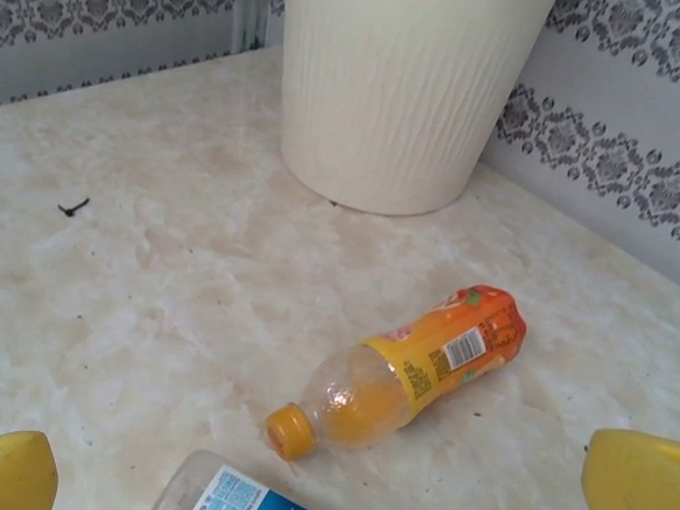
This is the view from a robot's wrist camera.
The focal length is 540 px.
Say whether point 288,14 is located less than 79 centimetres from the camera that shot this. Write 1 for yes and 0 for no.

1

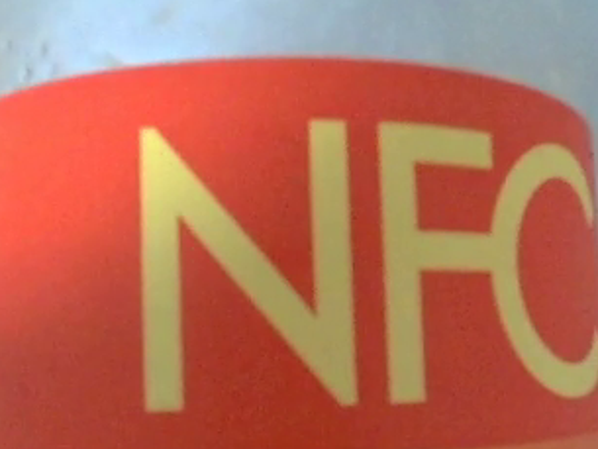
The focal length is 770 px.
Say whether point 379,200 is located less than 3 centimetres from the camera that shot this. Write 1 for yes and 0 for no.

0

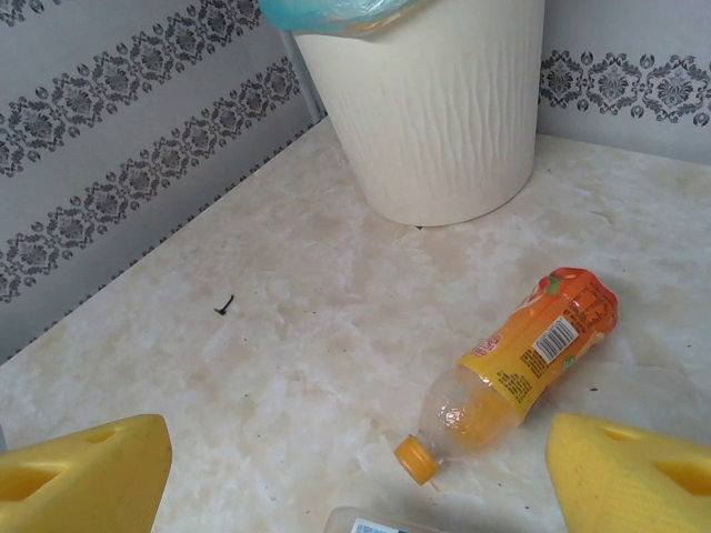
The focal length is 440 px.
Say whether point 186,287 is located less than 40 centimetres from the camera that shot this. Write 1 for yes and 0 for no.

0

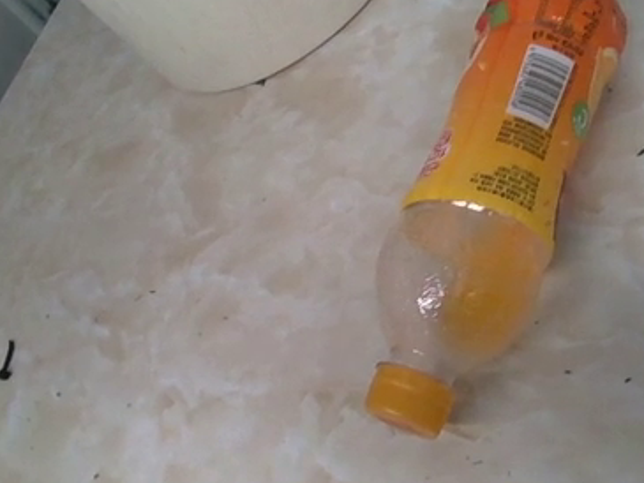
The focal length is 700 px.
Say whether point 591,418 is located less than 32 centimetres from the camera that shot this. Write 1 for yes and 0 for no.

1

